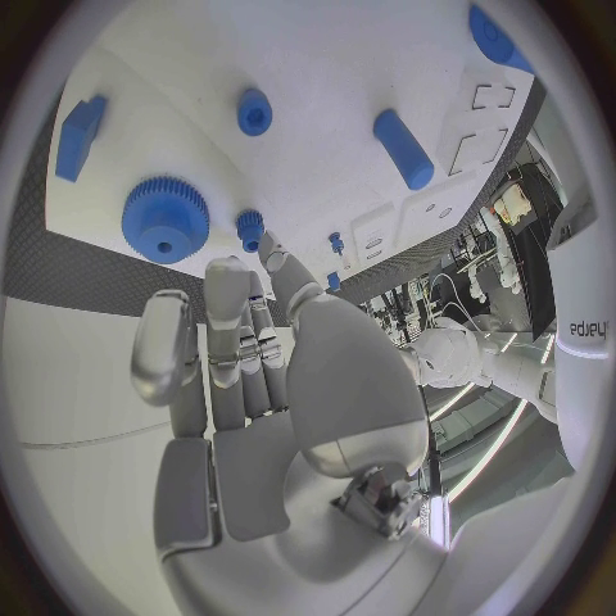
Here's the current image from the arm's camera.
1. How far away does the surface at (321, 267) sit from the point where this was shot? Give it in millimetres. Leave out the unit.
266
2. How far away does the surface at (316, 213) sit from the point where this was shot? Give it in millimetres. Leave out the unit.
155
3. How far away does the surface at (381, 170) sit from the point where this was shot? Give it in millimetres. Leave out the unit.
122
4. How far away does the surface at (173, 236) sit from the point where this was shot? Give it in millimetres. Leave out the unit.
87
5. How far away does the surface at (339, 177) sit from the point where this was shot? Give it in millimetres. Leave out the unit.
121
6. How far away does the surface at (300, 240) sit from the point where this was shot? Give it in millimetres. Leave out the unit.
187
